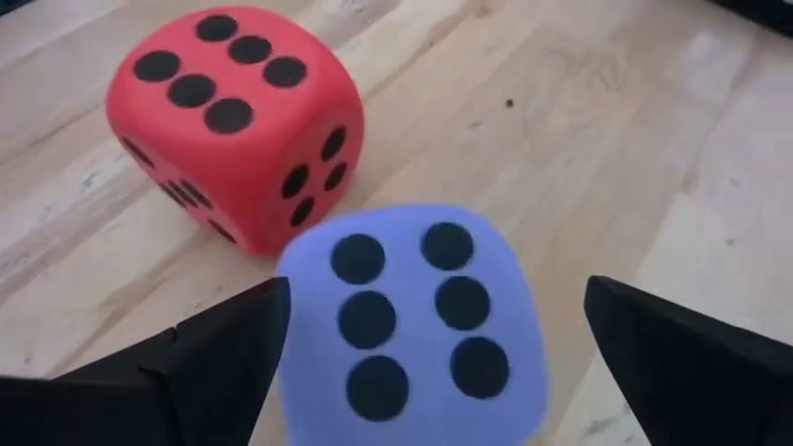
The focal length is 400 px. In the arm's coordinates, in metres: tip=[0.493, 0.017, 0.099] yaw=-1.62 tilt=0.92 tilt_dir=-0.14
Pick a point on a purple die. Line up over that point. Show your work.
Purple die: pixel (414, 359)
Going straight down, the gripper lands at: (431, 307)
Error right in the image ≈ -0.004 m
Error up in the image ≈ -0.014 m
Image right, in the arm's axes = (cos(yaw), sin(yaw)) = (cos(-1.62), sin(-1.62)) = (-0.049, -0.999)
Image up, in the arm's axes = (-sin(yaw), cos(yaw)) = (0.999, -0.049)
Move = error right * image right + error up * image up = -0.004 * (-0.049, -0.999) + (-0.014) * (0.999, -0.049) = (-0.014, 0.005) m
Target = tip + move = (0.493, 0.017) + (-0.014, 0.005) = (0.479, 0.022) m
Length of the move = sqrt((-0.014)^2 + 0.005^2) = 0.015 m
Lined up before the move (within 0.02 m)? 0.015 < 0.02, so yes
